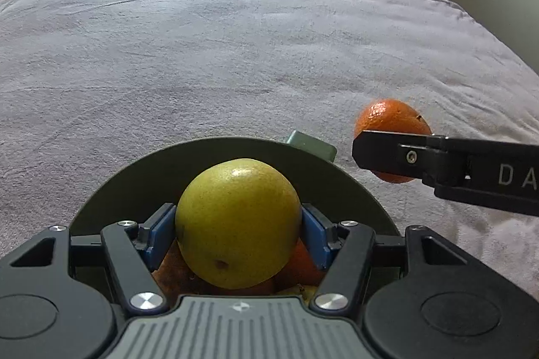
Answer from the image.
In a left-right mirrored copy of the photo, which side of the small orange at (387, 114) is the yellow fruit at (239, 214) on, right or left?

Right

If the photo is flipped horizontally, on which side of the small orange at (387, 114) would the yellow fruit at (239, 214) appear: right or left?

Right

